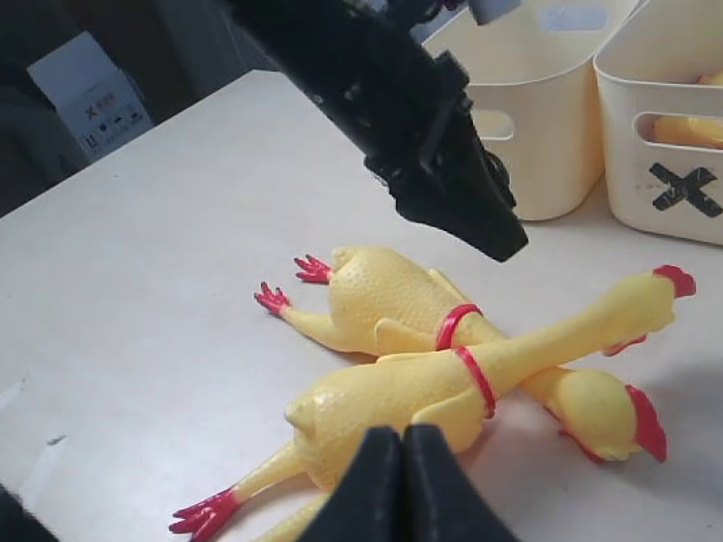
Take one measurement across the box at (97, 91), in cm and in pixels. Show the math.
Actual span ≈ 20.3 cm
Edge pixels: (60, 117), (125, 73)
Apparent span = √((125 − 60)² + (117 − 73)²) = 78 px
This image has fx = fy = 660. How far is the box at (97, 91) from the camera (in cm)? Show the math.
Distance from the camera = focal length × actual span ÷ apparent span = 660 × 20.3 ÷ 78 = 171.8 cm
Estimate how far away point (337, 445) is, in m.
0.382
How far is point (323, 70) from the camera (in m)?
0.288
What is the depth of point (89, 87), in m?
1.639
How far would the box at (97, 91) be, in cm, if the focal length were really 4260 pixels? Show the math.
Distance from the camera = focal length × actual span ÷ apparent span = 4260 × 20.3 ÷ 78 = 1108.7 cm
